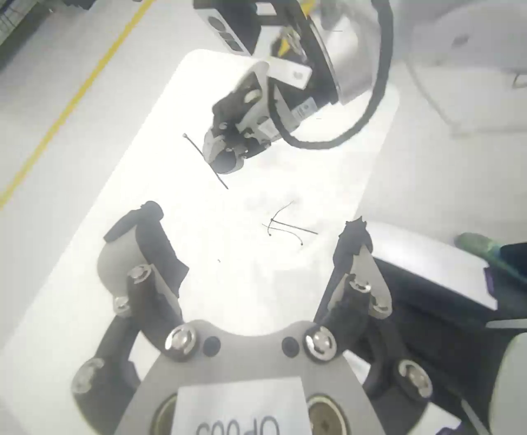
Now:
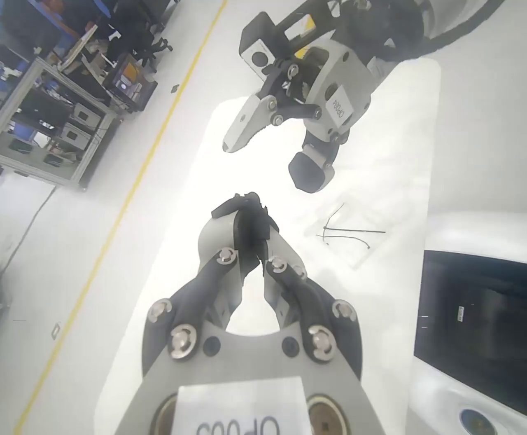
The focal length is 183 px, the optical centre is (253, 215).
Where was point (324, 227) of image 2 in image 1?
[271, 219]
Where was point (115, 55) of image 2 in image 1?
out of view
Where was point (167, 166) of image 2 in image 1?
[116, 100]
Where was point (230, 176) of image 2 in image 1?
[192, 143]
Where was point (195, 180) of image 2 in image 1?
[149, 135]
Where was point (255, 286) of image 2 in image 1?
[197, 261]
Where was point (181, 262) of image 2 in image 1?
hidden
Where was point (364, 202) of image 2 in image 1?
[308, 205]
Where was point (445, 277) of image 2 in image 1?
hidden
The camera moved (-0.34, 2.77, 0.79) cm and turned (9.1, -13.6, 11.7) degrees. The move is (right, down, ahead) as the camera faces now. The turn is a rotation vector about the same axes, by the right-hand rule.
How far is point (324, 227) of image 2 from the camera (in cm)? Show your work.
Same point in image 1: (271, 219)
Lens distortion: small
Without the rotation = (271, 219) rotated by (-9.1, 13.6, -11.7) degrees = (321, 241)
Shift in y = 241 - 227 = 14 px
Pixels from centre = 241 - 215 = 26 px
Depth = (focal length · move down - pixels from centre · move ahead) / shift = (183 · 2.77 - 26 · 0.79) / 14 = (506.91 - 20.54) / 14 = 486.37 / 14 = 34.7 cm
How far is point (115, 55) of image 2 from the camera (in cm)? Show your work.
Same point in image 1: out of view, so can't triangulate
Estimated depth ≈ 240.5 cm
